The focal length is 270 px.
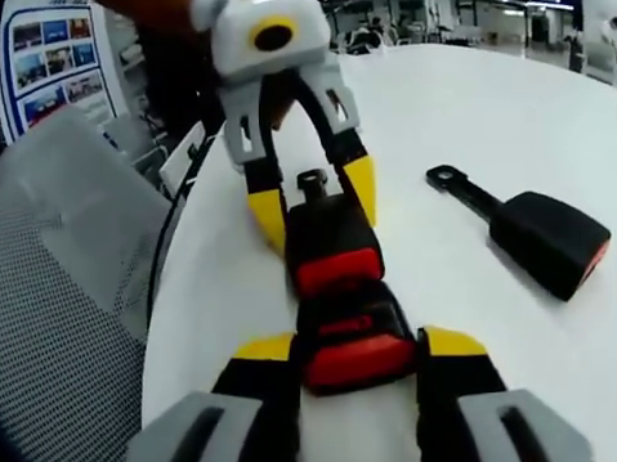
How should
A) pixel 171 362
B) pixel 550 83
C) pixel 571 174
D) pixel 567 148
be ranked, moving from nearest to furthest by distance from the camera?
pixel 171 362
pixel 571 174
pixel 567 148
pixel 550 83

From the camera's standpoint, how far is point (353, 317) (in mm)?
113

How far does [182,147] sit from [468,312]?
2.372ft

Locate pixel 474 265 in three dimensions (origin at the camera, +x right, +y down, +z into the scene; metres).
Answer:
(0.096, 0.022, 0.138)

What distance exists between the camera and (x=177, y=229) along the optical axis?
0.257 m

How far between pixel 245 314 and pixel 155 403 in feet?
0.286

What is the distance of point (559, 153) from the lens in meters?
0.190

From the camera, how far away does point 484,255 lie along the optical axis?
0.141 meters

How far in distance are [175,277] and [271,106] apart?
156 millimetres

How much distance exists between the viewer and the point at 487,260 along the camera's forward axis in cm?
13.7

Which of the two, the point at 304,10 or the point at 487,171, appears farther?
the point at 487,171

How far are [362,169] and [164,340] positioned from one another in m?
0.179

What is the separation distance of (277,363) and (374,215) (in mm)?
122

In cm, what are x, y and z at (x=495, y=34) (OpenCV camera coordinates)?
(372.0, -413.5, 352.9)

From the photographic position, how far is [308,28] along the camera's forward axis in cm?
12.3

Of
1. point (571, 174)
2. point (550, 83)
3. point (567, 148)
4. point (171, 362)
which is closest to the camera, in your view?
point (171, 362)

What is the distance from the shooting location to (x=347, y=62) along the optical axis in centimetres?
91.9

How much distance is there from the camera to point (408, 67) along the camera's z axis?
0.645 metres

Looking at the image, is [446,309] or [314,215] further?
[314,215]

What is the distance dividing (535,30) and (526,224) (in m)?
6.377

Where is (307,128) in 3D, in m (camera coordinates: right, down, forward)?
(-0.005, -0.151, 0.381)

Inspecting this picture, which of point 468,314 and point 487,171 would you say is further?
point 487,171

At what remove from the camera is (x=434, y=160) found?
234 millimetres
